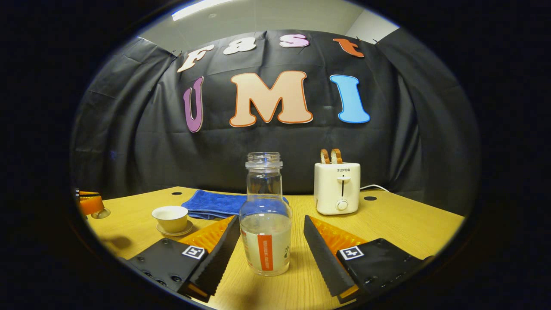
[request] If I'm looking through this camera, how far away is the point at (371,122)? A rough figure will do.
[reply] ~20 inches
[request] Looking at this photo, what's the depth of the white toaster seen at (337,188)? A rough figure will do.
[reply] ~14 inches
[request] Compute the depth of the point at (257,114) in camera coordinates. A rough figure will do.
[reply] ~23 inches
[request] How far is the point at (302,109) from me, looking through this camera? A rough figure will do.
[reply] ~22 inches
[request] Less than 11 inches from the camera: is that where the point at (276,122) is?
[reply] no
